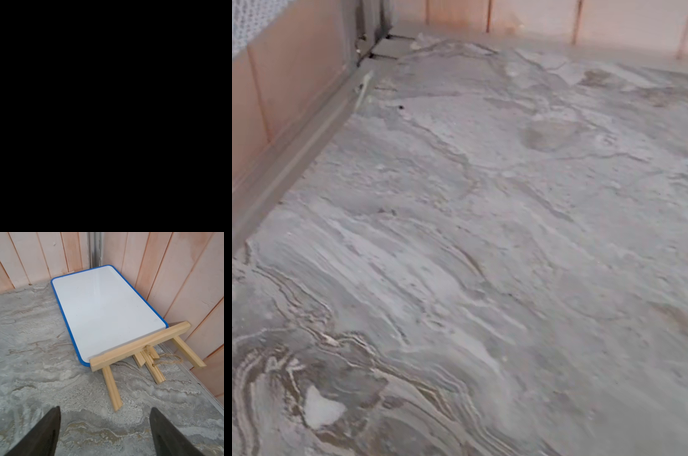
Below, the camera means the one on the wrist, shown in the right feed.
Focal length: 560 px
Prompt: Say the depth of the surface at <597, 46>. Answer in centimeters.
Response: roughly 47.4 centimeters

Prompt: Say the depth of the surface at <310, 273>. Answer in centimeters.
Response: roughly 31.0 centimeters

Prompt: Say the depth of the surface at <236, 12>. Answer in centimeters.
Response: roughly 21.1 centimeters

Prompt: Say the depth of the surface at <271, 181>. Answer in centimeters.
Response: roughly 36.7 centimeters

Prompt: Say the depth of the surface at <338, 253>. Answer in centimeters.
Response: roughly 31.9 centimeters

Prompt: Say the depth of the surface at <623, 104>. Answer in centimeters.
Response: roughly 40.4 centimeters

